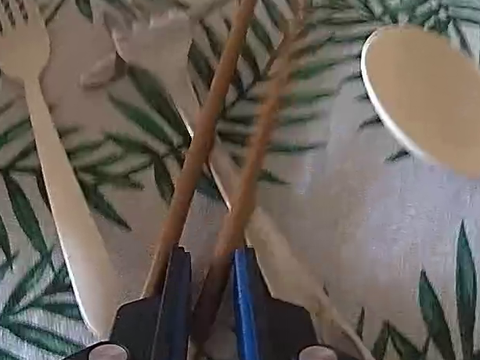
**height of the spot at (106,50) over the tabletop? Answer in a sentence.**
Its height is 0.0 centimetres.

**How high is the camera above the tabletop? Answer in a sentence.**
It's 12.8 centimetres up.

